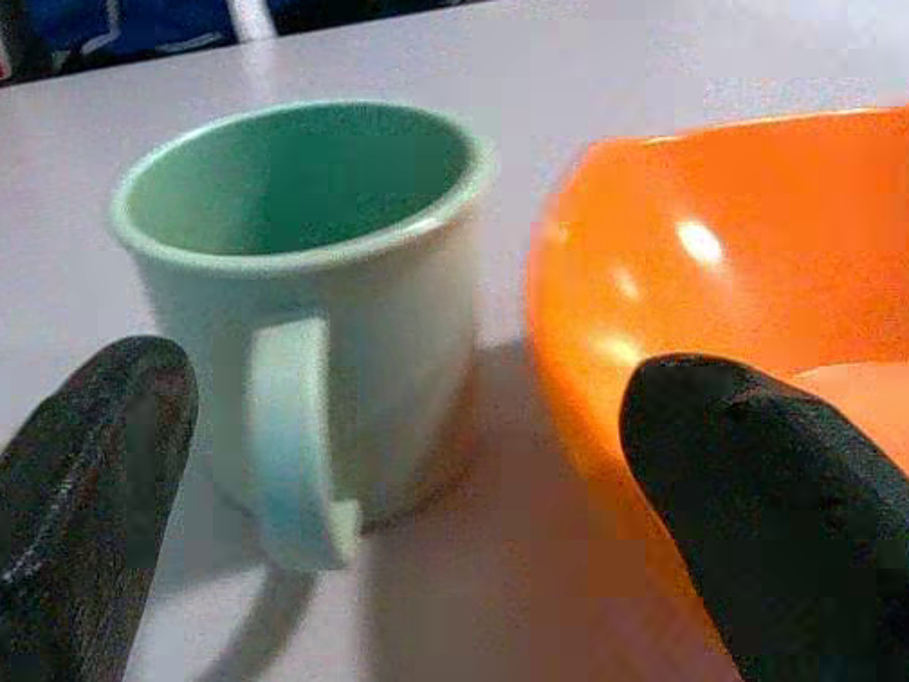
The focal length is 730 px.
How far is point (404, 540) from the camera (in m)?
0.174
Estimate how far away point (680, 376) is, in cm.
9.1
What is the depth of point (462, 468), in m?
0.189
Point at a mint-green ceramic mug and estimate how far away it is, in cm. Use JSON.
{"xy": [303, 313], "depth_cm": 14.1}
